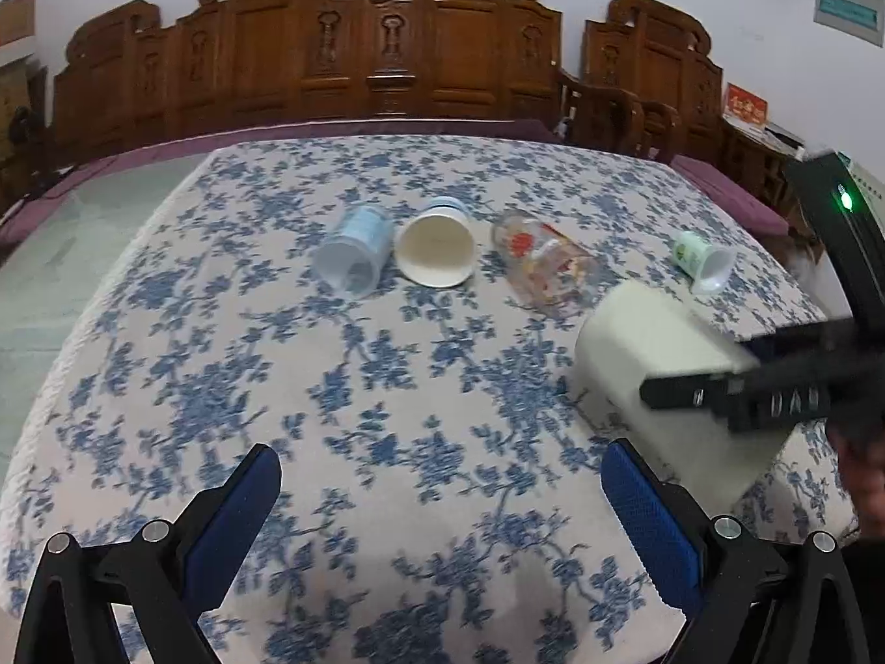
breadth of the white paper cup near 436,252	7 cm.
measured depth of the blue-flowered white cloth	19 cm.
